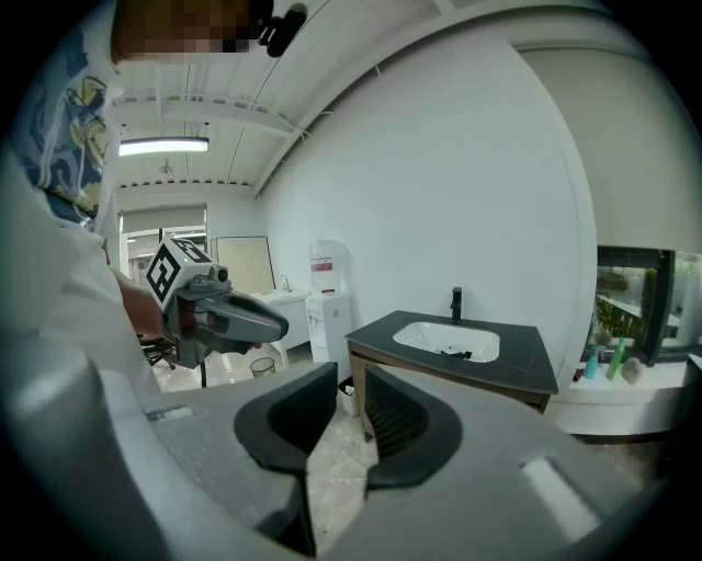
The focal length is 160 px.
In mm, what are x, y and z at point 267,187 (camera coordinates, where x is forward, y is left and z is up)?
(2544, 1526, 1647)

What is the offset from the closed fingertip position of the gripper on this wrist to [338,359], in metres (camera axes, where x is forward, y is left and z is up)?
(1.155, 0.108, -0.597)

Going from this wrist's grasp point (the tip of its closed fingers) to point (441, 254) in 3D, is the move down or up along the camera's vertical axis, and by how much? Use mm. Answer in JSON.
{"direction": "up", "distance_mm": 186}

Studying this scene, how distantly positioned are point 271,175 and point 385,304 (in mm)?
2817

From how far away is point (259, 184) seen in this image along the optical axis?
8.080 feet

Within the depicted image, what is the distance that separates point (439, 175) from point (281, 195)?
2137mm

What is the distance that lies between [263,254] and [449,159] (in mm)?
2821

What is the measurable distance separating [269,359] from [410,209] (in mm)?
1608

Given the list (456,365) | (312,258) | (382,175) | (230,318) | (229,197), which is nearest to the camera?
(230,318)

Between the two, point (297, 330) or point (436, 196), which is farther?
point (297, 330)

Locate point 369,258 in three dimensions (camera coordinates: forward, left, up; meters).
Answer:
(1.158, -0.117, 0.155)

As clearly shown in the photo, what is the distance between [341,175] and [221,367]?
2.481m

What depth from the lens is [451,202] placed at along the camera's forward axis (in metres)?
0.728

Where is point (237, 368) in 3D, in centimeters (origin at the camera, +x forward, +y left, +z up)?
(156.5, 134.0, -103.7)

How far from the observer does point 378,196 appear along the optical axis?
3.367 ft

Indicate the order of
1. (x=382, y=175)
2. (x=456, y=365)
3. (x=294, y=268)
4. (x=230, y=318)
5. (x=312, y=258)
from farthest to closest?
(x=294, y=268) > (x=312, y=258) > (x=382, y=175) > (x=456, y=365) > (x=230, y=318)

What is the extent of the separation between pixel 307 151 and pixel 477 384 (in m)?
2.290

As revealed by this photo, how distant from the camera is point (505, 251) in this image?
587 millimetres

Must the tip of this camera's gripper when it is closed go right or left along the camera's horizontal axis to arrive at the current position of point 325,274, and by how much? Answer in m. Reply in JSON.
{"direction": "left", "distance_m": 0.201}

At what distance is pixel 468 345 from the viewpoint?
2.085ft

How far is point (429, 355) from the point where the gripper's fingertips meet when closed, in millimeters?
534

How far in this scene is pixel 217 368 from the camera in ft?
5.055

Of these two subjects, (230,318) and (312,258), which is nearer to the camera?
(230,318)

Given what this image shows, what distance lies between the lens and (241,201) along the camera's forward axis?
8.674 feet

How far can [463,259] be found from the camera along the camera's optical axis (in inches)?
28.82

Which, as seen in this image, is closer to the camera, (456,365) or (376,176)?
(456,365)

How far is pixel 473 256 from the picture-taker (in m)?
0.696
